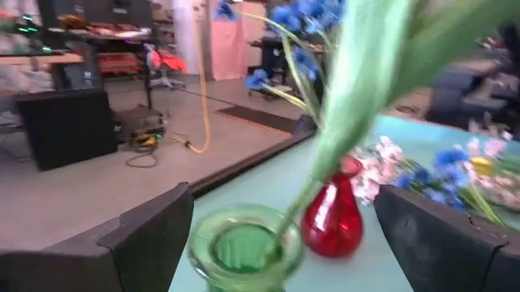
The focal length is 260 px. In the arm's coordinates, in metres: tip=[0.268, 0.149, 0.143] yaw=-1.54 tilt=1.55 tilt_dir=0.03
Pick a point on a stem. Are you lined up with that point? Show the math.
Stem: pixel (357, 97)
Where the gripper would land, going straight down: (283, 225)
Error right in the picture: about 0.018 m
Error up in the picture: about -0.012 m, ignoring height (the point only appears above the landing spot because of the viewpoint)
Picture right, in the arm's axes = (cos(yaw), sin(yaw)) = (cos(-1.54), sin(-1.54)) = (0.031, -1.000)
Picture up, in the arm's axes = (-sin(yaw), cos(yaw)) = (1.000, 0.031)
Move = error right * picture right + error up * picture up = 0.018 * (0.031, -1.000) + (-0.012) * (1.000, 0.031) = (-0.011, -0.018) m
Goal = tip + move = (0.268, 0.149) + (-0.011, -0.018) = (0.257, 0.131) m
Length of the move = sqrt((-0.011)^2 + (-0.018)^2) = 0.021 m
Lined up (within 0.02 m)? 0.021 >= 0.02, so no
